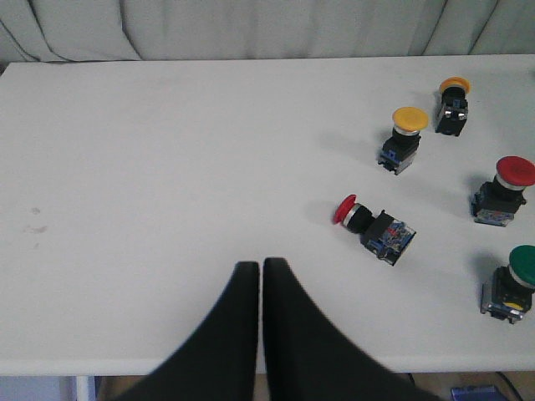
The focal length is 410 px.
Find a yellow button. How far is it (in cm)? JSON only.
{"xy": [411, 119], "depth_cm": 45.8}
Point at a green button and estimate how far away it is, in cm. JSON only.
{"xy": [522, 255], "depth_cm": 33.8}
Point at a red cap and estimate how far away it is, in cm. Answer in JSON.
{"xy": [517, 170], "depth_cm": 40.6}
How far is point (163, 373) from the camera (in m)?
0.065
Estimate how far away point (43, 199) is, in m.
0.477
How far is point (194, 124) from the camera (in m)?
0.558
